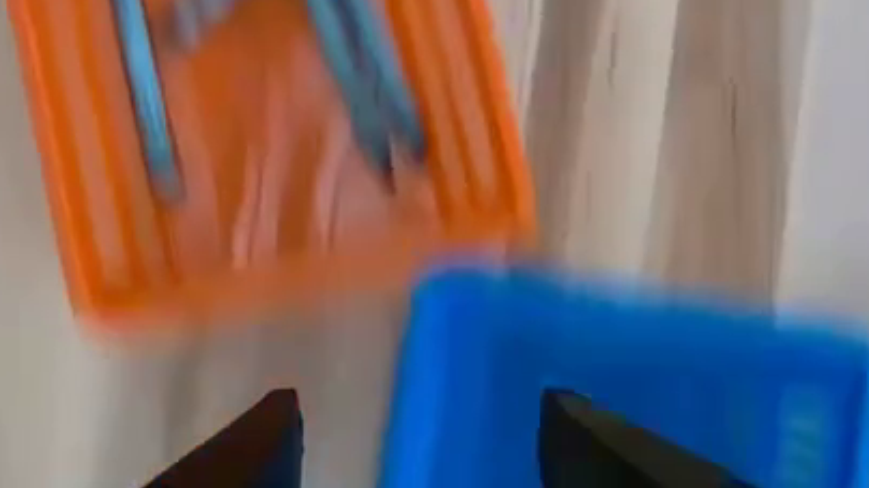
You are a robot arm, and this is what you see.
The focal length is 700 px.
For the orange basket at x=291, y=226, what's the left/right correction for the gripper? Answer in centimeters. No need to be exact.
left by 3 cm
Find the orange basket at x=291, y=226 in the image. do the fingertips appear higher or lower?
lower
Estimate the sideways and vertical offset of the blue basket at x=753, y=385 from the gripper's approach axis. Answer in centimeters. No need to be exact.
right by 9 cm and down by 3 cm
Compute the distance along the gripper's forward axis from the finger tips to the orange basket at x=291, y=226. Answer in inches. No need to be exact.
roughly 5 in
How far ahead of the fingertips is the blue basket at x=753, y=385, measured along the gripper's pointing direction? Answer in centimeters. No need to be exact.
roughly 6 cm
